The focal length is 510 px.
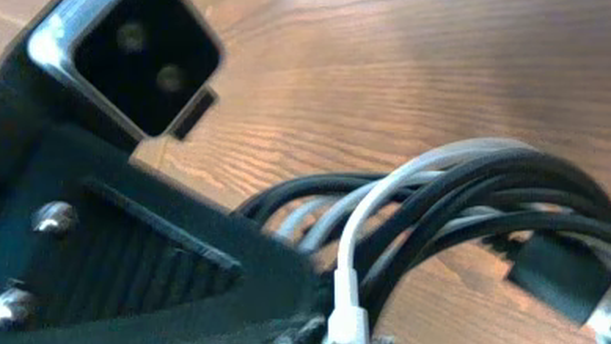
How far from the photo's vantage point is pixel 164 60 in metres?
0.164

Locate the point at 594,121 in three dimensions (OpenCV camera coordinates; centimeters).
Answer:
(14.3, -2.5, 24.4)

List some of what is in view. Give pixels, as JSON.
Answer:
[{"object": "white cable", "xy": [366, 211]}, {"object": "black cable", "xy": [531, 212]}]

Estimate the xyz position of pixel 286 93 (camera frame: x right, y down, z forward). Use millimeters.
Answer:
(-19, -81, 544)

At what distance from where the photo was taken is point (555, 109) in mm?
265

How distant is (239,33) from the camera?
721 millimetres

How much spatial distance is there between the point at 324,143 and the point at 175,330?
1.191 ft

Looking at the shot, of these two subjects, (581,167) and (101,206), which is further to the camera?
(581,167)

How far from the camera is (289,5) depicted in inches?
23.85

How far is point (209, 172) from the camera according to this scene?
673 mm

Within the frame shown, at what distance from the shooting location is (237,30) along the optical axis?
2.400 ft

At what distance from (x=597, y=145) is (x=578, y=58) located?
0.052 m

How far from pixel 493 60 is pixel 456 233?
0.753 feet

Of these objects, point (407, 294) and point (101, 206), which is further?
point (407, 294)

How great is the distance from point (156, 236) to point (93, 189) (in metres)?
0.019

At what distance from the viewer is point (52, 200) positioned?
0.387 ft

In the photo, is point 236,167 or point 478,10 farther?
point 236,167

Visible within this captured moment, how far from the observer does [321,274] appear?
102 millimetres
